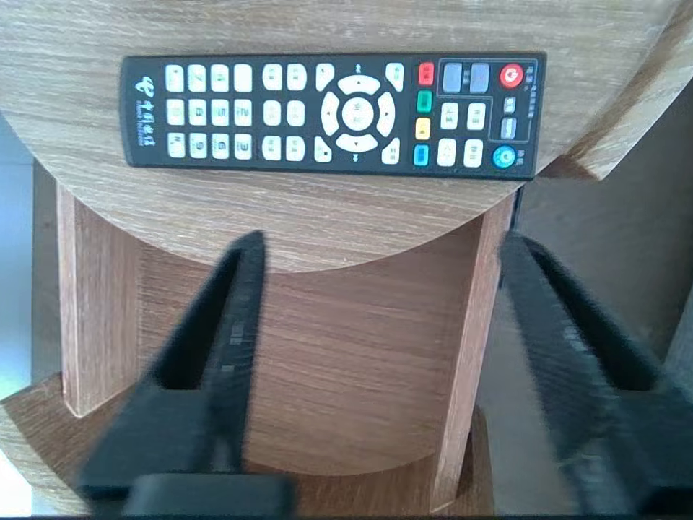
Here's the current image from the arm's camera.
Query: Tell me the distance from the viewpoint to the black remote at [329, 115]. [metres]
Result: Close to 0.197 metres.
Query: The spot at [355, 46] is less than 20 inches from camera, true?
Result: Yes.
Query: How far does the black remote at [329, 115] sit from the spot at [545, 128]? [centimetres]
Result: approx 9.1 centimetres
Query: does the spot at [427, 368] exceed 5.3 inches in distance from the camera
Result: Yes.
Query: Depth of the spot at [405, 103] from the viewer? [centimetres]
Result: About 19.0 centimetres from the camera.
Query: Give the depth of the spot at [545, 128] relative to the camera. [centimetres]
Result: The depth is 19.6 centimetres.
